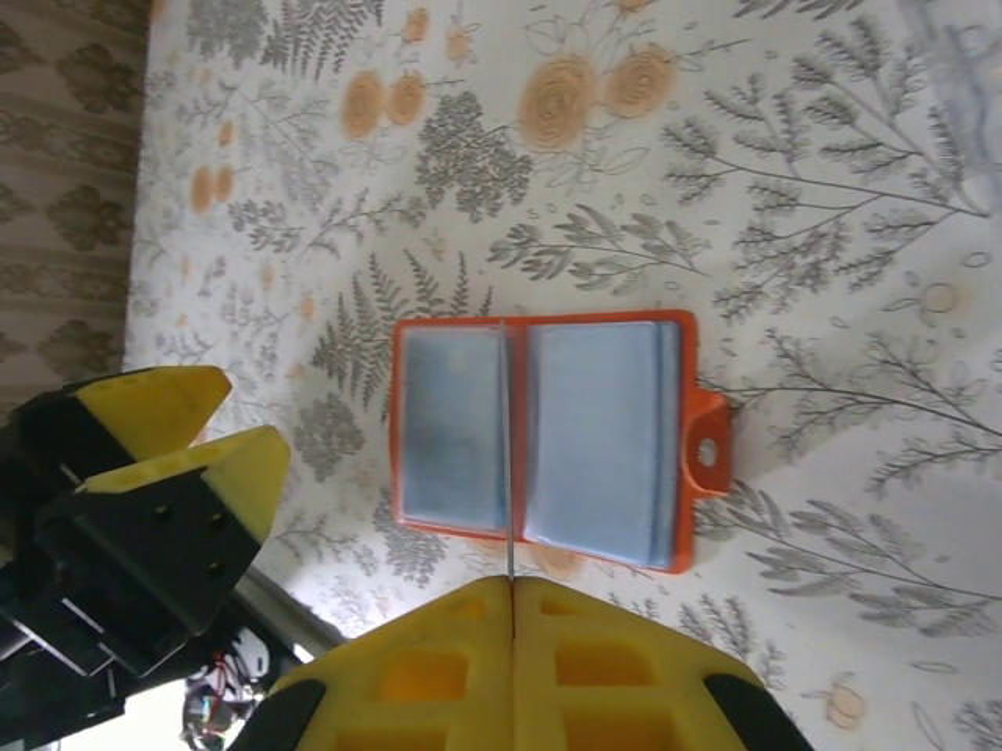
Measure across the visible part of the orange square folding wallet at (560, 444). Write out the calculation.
Real size ≈ 9.9 cm
Edge pixels: (560, 316), (560, 546)
Size in pixels = 546 - 316 = 230 px
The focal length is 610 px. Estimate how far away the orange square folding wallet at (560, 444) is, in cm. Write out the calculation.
Depth = focal length × real size / size in pixels = 610 × 9.9 / 230 = 26.3 cm
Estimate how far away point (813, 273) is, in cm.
20.5
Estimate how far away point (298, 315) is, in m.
0.408
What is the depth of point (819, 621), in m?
0.203
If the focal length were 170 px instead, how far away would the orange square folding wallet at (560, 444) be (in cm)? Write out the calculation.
Depth = focal length × real size / size in pixels = 170 × 9.9 / 230 = 7.3 cm
